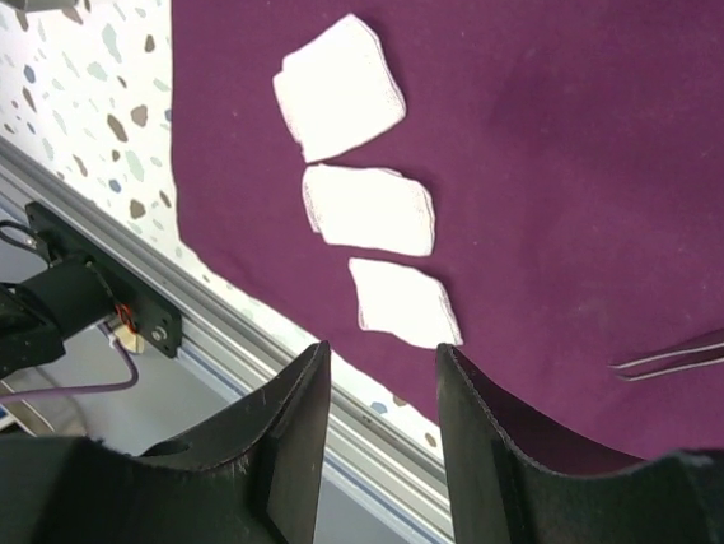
Prompt: What's the range from the camera to pixel (398,122)?
Response: 23.1 centimetres.

Prompt: From this vantage point, how far off is pixel (654,196)?
Response: 18.4 centimetres.

Prompt: Tell me the distance from the viewpoint to pixel (703,260).
Response: 18.5 centimetres.

Prompt: Find the distance between pixel (564,138) and the camera.
Response: 19.3 centimetres.

Prompt: How far from pixel (298,154) is pixel (703,260)?
Response: 19.8 centimetres.

Prompt: Guess how far pixel (704,543) is from the lens.
Response: 2.9 centimetres.

Prompt: How far would I have to move to get from pixel (661,386) to pixel (398,122) in a straight line?
Response: 17.1 centimetres.

Prompt: distance from pixel (704,543) to pixel (654,196)?
Response: 18.6 centimetres.

